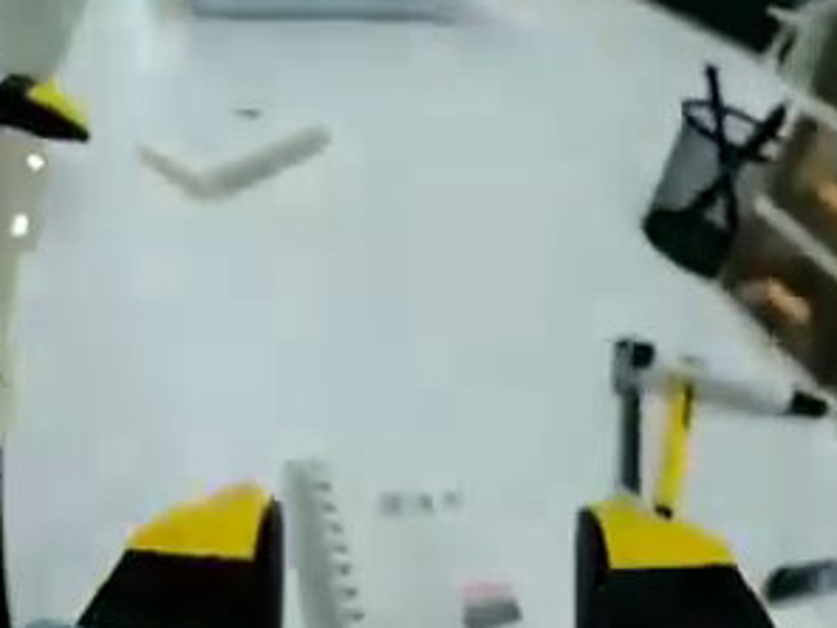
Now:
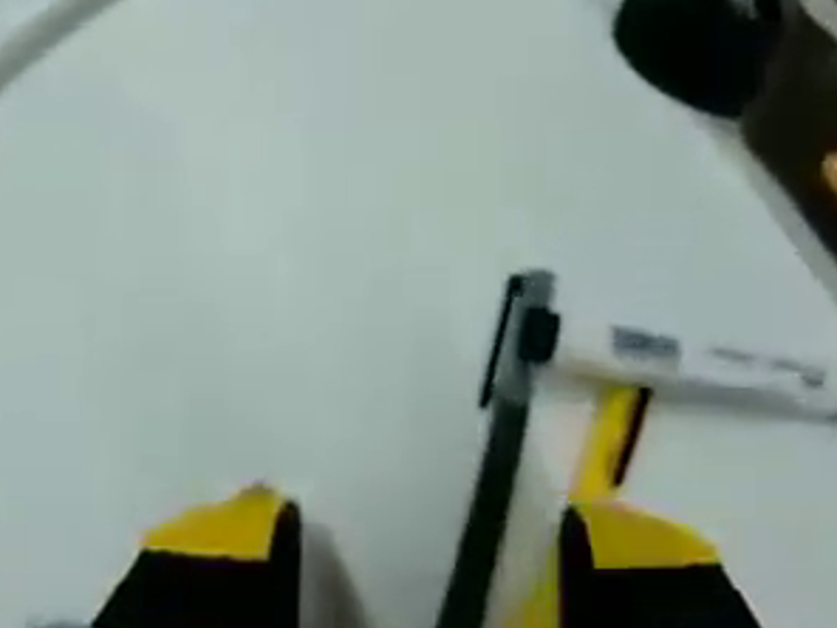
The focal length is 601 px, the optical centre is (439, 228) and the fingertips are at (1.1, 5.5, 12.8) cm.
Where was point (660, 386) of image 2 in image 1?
[699, 384]
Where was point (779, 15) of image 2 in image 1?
[737, 220]
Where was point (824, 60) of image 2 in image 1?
[764, 236]
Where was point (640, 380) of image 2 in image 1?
[691, 380]
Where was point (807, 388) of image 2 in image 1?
[768, 394]
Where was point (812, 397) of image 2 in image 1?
[771, 399]
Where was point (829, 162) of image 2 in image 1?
[768, 285]
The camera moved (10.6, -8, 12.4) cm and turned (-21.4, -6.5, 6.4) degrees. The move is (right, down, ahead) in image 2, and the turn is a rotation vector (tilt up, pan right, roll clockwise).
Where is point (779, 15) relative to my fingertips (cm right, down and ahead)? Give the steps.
Same point in image 1: (737, 220)
Lens distortion: too large to triangulate
Depth ≈ 17.1 cm
Right of the camera ≈ 11.5 cm
Down from the camera ≈ -7.2 cm
From the fingertips = (right, down, depth) - fingertips = (11.5, -7.2, 17.1) - (1.1, 5.5, 12.8) = (10.4, -12.7, 4.3) cm
Would closing now pinch that exact spot? no
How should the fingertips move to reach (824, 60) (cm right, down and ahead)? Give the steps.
Same point in image 1: (764, 236)
Lens distortion: too large to triangulate
Depth ≈ 14.6 cm
Right of the camera ≈ 11.4 cm
Down from the camera ≈ -5.0 cm
From the fingertips = (right, down, depth) - fingertips = (11.4, -5.0, 14.6) - (1.1, 5.5, 12.8) = (10.3, -10.5, 1.8) cm
Would closing now pinch that exact spot? no
